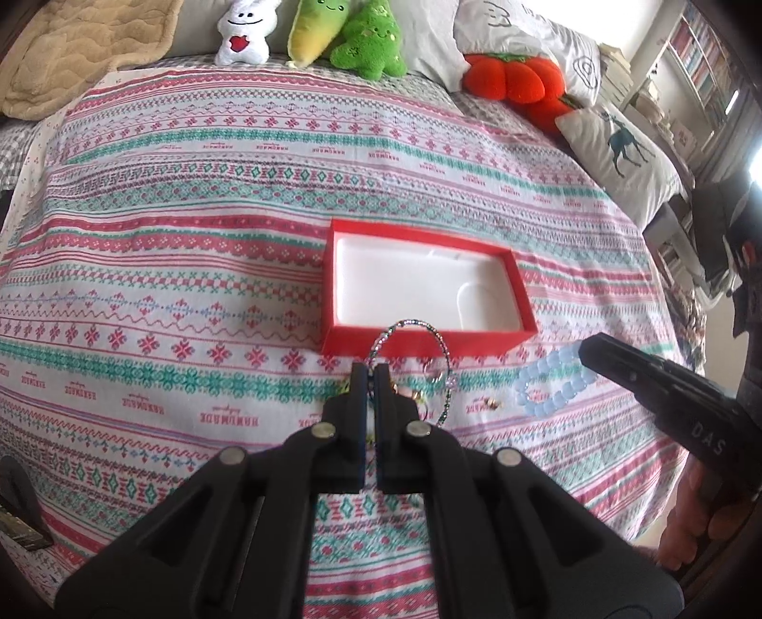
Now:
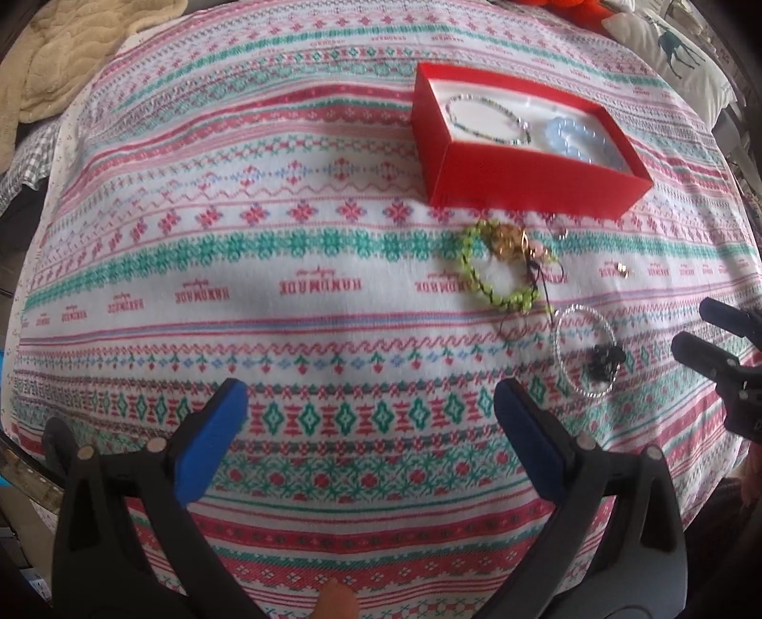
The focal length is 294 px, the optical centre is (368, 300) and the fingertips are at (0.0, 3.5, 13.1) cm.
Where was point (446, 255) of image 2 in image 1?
[327, 398]
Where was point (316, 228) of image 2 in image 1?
[228, 372]
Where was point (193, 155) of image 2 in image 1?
[137, 267]
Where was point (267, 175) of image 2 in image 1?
[195, 312]
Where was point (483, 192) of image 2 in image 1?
[365, 348]
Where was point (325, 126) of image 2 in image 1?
[246, 264]
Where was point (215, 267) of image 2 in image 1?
[154, 390]
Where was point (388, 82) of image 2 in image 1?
[311, 215]
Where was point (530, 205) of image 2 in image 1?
[410, 352]
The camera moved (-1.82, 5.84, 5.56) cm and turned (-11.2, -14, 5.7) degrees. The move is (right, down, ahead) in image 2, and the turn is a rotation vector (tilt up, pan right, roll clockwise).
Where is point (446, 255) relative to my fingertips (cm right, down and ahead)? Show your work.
Match in image 1: (327, 398)
Lens distortion: too large to triangulate
Depth by eye ~ 16.7 cm
Right of the camera ~ 4.6 cm
Down from the camera ~ -2.7 cm
Offset = (right, down, depth) - fingertips = (4.6, -2.7, 16.7) - (0.0, 3.5, 13.1) = (4.6, -6.2, 3.6) cm
Would closing now pinch that exact spot? no
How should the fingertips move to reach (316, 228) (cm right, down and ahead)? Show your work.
Match in image 1: (228, 372)
Lens distortion: too large to triangulate
Depth by eye ~ 15.8 cm
Right of the camera ~ -2.9 cm
Down from the camera ~ -4.0 cm
Offset = (right, down, depth) - fingertips = (-2.9, -4.0, 15.8) - (0.0, 3.5, 13.1) = (-2.9, -7.5, 2.7) cm
Would closing now pinch that exact spot? no
